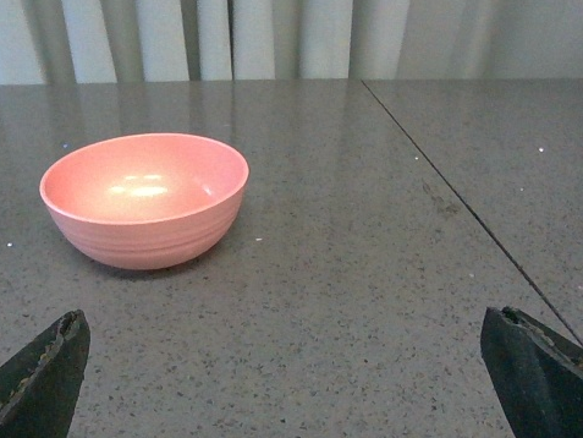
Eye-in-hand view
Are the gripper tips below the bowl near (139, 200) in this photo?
yes
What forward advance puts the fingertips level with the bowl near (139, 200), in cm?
26.6
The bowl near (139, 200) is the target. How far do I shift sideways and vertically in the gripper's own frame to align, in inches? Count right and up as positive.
-3.2, -4.6
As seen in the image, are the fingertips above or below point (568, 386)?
above
